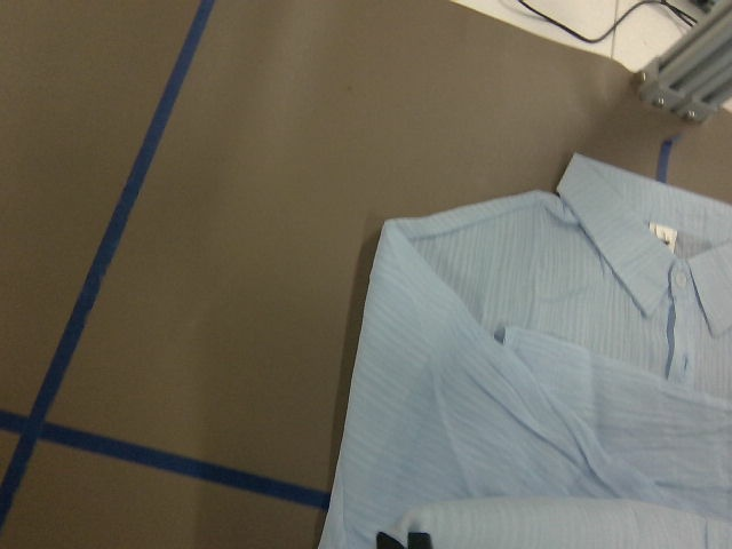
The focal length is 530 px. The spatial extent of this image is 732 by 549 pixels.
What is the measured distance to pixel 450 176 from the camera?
0.41 m

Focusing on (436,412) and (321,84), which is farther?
(321,84)

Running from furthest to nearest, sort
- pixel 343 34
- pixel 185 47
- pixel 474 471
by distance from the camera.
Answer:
pixel 343 34 → pixel 185 47 → pixel 474 471

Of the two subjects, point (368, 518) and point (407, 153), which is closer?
point (368, 518)

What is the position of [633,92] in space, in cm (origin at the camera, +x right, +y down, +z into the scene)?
(23.9, -16.6, 47.6)

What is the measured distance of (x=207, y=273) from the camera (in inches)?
13.86

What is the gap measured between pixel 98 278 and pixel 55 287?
25 millimetres

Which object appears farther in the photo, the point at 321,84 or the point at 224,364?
the point at 321,84

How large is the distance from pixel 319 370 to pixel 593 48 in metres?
0.53

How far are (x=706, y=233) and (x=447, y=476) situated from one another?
30.8cm

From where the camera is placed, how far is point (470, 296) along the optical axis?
389mm

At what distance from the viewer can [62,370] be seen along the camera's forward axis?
1.039 ft

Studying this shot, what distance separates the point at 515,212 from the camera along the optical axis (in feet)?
1.37

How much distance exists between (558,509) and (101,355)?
26.8cm

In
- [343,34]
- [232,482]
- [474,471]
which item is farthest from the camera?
[343,34]

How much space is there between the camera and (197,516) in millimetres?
313

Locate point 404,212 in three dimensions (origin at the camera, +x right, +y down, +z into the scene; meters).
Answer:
(0.028, -0.049, 0.396)

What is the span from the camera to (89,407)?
315 mm

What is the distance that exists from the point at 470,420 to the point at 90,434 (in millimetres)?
239

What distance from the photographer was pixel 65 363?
31.8 cm

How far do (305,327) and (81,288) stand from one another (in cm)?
14.2

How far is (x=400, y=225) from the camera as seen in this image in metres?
0.39

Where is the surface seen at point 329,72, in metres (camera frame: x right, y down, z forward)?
(-0.028, -0.159, 0.413)
